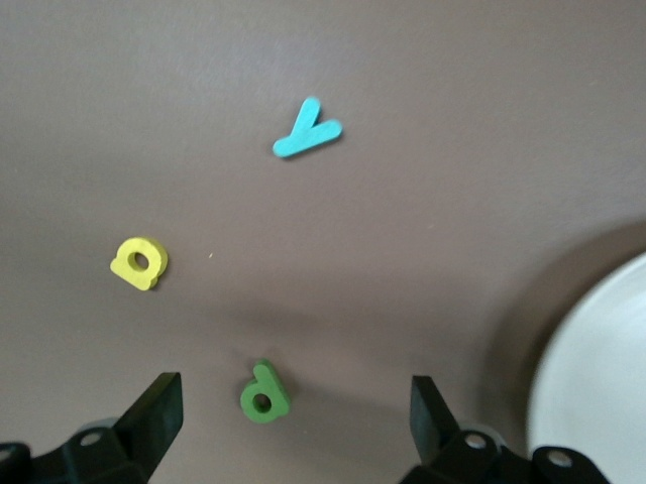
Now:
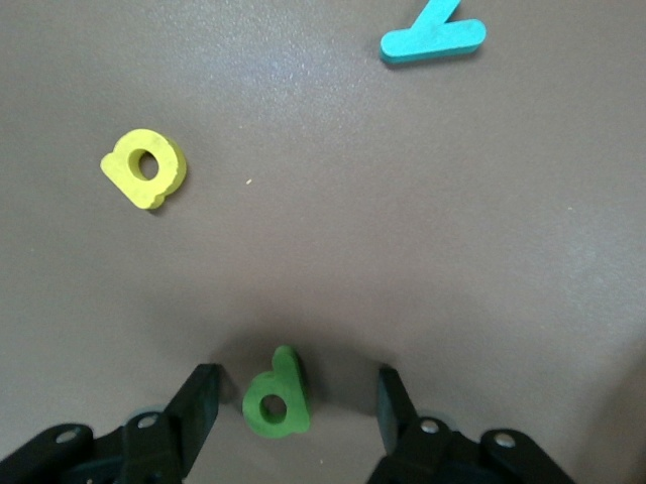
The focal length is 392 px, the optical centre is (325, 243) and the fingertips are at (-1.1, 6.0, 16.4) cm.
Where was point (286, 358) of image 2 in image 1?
[264, 370]
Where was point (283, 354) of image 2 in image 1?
[261, 367]
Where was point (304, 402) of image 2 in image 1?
[282, 396]
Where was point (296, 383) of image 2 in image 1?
[275, 385]
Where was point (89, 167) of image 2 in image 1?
[103, 270]
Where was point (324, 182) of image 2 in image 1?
[261, 244]
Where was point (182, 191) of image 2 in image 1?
[168, 271]
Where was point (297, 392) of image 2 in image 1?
[276, 390]
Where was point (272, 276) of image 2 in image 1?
[242, 315]
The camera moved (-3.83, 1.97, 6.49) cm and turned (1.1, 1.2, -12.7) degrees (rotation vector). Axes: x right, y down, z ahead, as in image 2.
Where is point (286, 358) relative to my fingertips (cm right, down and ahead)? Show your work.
Same point in image 1: (264, 370)
Lens distortion: small
Without the rotation = (264, 370) rotated by (-1.1, -1.2, 12.7) degrees = (228, 361)
Parallax in x = 228 - 286 = -58 px
Pixels from centre = 228 - 325 = -97 px
Depth = (focal length * move right - pixels from centre * move ahead) / parallax = (392 * (-3.83) - (-97) * 6.49) / (-58) = (-1501.36 - (-629.53)) / (-58) = -871.83 / (-58) = 15.0 cm
Right of the camera = (x - centre x) * depth / focal length = (286 - 325) * 15.0 / 392 = -1.5 cm
Down from the camera = (y - centre y) * depth / focal length = (358 - 243) * 15.0 / 392 = 4.4 cm
From the fingertips = (right, down, depth) - fingertips = (-1.5, 4.4, 15.0) - (-1.1, 6.0, 16.4) = (-0.4, -1.6, -1.4) cm
Is that point where the fingertips would close? maybe
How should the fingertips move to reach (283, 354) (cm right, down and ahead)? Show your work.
Same point in image 1: (261, 367)
Lens distortion: small
Without the rotation = (261, 367) rotated by (-1.1, -1.2, 12.7) degrees = (225, 358)
Parallax in x = 225 - 283 = -58 px
Pixels from centre = 225 - 325 = -100 px
Depth = (focal length * move right - pixels from centre * move ahead) / parallax = (392 * (-3.83) - (-100) * 6.49) / (-58) = (-1501.36 - (-649)) / (-58) = -852.36 / (-58) = 14.7 cm
Right of the camera = (x - centre x) * depth / focal length = (283 - 325) * 14.7 / 392 = -1.6 cm
Down from the camera = (y - centre y) * depth / focal length = (354 - 243) * 14.7 / 392 = 4.2 cm
From the fingertips = (right, down, depth) - fingertips = (-1.6, 4.2, 14.7) - (-1.1, 6.0, 16.4) = (-0.5, -1.8, -1.7) cm
Is that point where the fingertips would close? no
